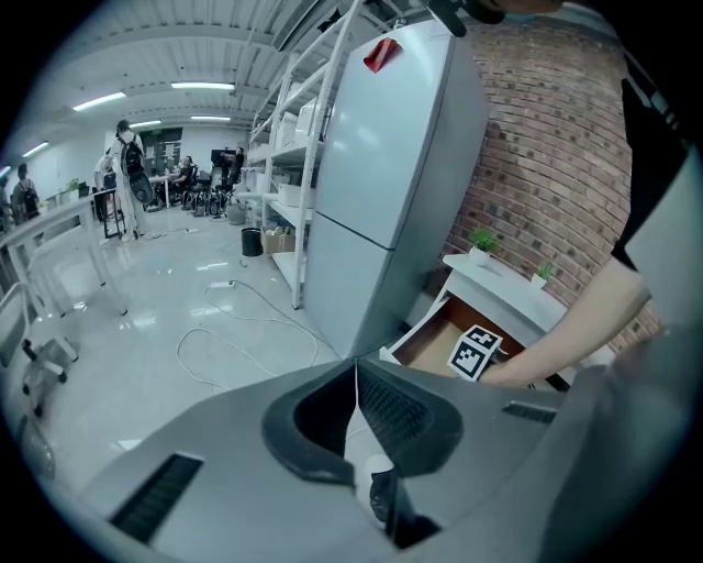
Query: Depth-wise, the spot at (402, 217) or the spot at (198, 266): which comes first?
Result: The spot at (402, 217) sits closer.
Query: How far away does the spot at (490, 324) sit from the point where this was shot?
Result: Maybe 394 mm.
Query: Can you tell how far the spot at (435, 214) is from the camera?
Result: Somewhere near 596 mm.
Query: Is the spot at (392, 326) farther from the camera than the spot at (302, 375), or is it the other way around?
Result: I'd go with the spot at (392, 326).
